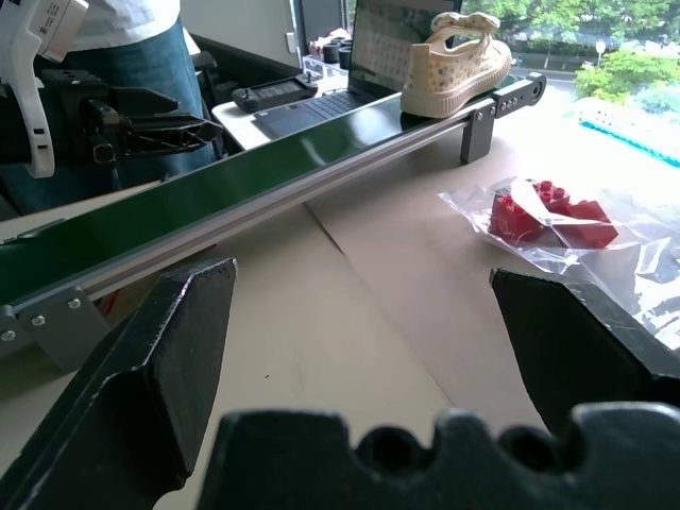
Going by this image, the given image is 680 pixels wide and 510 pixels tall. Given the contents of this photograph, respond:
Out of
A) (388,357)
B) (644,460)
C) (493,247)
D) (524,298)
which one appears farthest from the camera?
(493,247)

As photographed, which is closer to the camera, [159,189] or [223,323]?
[223,323]

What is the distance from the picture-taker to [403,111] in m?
0.456

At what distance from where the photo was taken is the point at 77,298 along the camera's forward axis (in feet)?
0.920

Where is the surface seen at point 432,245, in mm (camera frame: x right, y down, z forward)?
(88, -10, 382)

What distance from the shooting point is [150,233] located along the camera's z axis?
31.5cm

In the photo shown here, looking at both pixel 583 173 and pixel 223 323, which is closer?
pixel 223 323

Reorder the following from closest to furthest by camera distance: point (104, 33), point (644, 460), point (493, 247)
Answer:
point (644, 460) < point (493, 247) < point (104, 33)

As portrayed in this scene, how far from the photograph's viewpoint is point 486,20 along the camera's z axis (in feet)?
1.422

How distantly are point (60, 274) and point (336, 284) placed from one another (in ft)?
0.663

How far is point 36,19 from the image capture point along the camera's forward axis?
0.258 metres

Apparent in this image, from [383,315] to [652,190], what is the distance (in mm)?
323

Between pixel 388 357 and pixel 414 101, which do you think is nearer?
pixel 388 357

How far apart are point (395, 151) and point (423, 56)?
96mm

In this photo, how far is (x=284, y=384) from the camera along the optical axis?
28.1 centimetres

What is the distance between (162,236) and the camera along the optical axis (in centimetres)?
31.2

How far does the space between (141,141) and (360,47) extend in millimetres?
708

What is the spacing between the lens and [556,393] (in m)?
0.076

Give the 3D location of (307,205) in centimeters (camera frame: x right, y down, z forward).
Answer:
(-3.0, -5.4, 44.5)

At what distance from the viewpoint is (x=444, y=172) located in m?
0.481

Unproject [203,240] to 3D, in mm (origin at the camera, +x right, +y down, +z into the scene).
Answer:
(-103, -12, 328)

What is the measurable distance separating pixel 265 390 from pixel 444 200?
0.253 meters

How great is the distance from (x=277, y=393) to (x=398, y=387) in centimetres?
7.9
